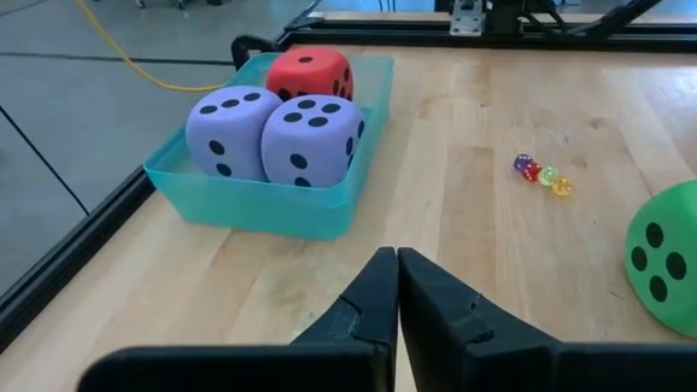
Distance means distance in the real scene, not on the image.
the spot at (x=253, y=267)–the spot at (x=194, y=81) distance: 251.1 centimeters
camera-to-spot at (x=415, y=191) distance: 38.6 centimeters
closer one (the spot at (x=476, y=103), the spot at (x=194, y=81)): the spot at (x=476, y=103)
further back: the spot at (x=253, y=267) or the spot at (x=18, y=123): the spot at (x=18, y=123)
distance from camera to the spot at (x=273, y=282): 32.0 centimeters
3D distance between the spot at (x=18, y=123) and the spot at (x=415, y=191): 282.7 centimeters
